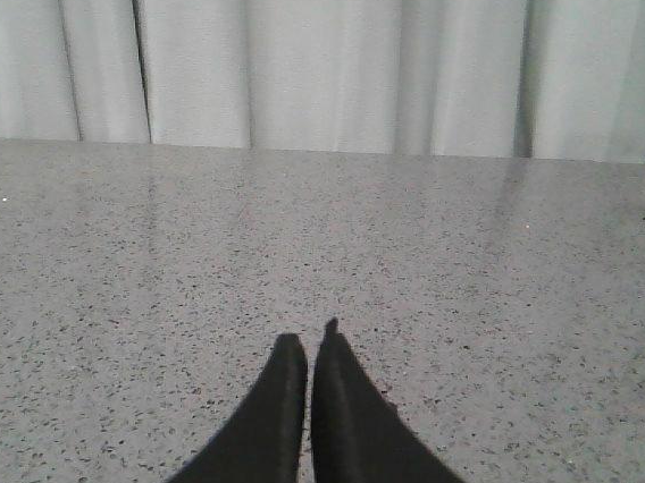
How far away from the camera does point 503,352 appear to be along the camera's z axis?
0.289 metres

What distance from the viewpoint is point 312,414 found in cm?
10.8

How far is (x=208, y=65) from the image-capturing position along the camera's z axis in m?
0.566

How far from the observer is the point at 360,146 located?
61.5cm

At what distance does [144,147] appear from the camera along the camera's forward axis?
1.922 feet

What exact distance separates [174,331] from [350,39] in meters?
0.381

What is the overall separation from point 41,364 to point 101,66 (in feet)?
1.320

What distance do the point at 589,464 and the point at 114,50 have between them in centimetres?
53.6

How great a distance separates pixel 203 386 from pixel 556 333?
187 millimetres

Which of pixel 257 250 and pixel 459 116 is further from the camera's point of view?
pixel 459 116

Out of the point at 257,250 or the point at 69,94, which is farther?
the point at 69,94

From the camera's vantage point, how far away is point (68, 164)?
0.522m

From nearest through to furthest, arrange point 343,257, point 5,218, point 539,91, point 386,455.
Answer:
point 386,455 < point 343,257 < point 5,218 < point 539,91

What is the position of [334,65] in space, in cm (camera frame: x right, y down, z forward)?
(1.2, -18.4, 57.5)

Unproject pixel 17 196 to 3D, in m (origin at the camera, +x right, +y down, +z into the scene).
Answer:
(-0.242, -0.036, 0.443)

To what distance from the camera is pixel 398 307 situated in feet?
1.055

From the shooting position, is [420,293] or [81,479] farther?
[420,293]

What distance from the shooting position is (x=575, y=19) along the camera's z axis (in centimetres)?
57.7

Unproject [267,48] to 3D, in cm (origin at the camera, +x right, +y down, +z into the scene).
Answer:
(-6.0, -21.0, 59.8)

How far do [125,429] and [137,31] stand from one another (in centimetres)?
45.4

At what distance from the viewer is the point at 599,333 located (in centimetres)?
30.9

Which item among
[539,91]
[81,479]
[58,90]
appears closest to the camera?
[81,479]

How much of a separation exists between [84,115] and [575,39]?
0.525m
